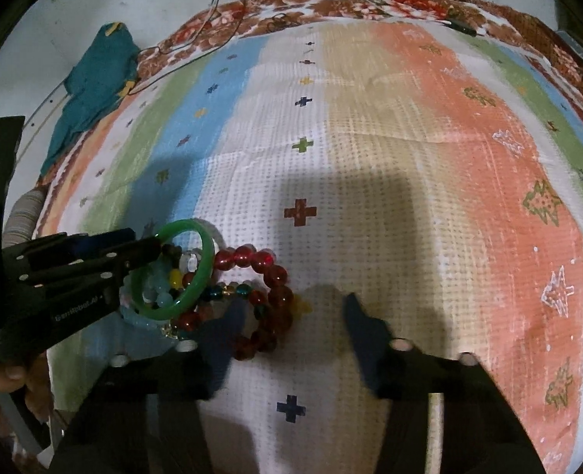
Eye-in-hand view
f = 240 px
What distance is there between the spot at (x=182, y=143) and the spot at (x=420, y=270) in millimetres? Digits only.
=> 253
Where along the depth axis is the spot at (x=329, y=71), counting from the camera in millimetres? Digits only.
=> 225
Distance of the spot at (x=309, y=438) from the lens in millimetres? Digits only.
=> 89
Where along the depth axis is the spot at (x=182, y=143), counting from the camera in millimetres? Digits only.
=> 229
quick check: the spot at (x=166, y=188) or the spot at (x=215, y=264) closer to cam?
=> spot at (x=215, y=264)
